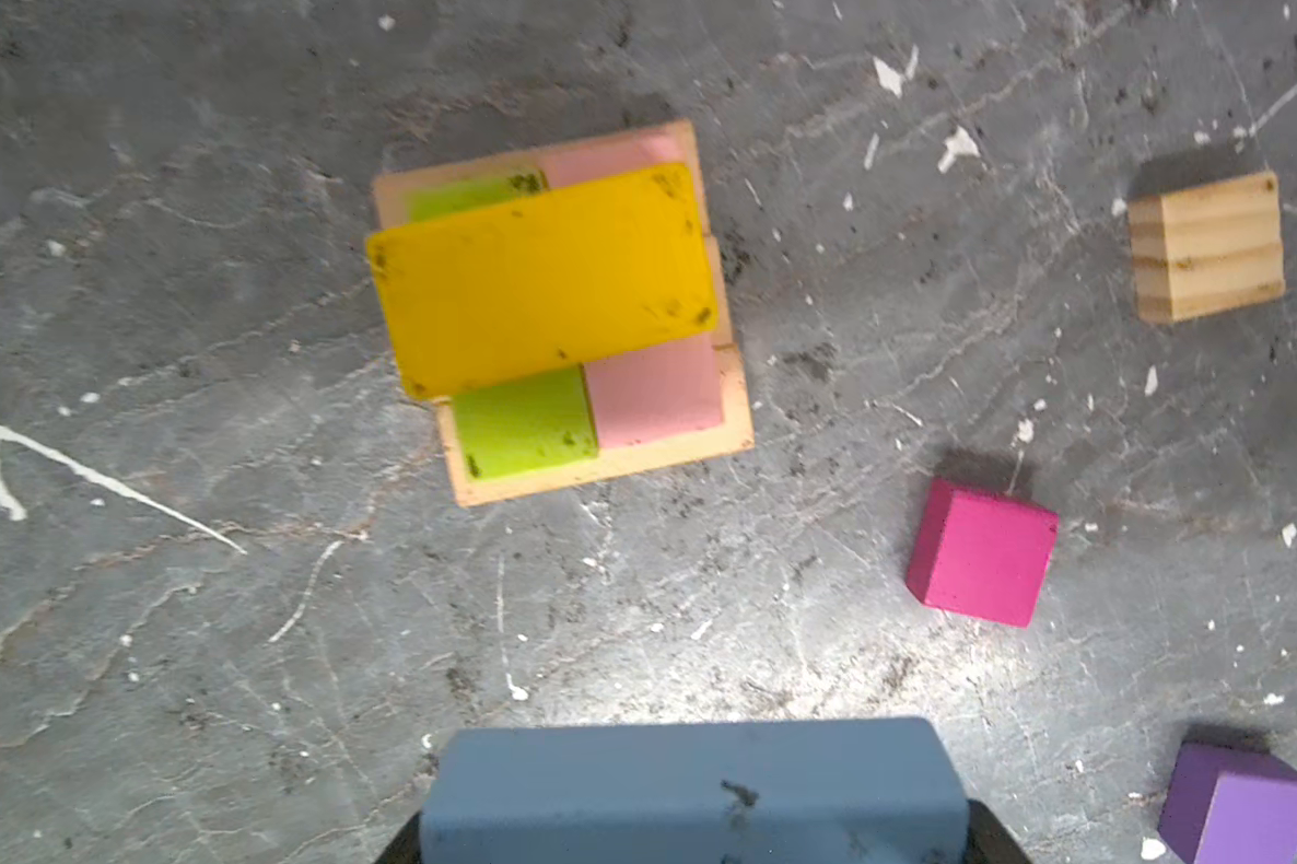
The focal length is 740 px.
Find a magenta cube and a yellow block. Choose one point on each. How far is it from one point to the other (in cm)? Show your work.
Magenta cube: at (982, 555), depth ≈ 19.1 cm
Yellow block: at (544, 277), depth ≈ 12.8 cm
Difference across the image ≈ 11.4 cm
Depth difference = 19.1 - 12.8 = 6.3 cm
Straight-line distance = sqrt(difference across the image^2 + depth difference^2) = sqrt(11.4^2 + 6.3^2) = 13.0 cm
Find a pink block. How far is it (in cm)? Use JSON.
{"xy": [658, 397], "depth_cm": 16.4}
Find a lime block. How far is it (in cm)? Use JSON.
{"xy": [524, 425], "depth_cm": 16.3}
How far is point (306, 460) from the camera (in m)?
0.19
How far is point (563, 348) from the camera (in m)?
0.13
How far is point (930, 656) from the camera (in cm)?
21.1
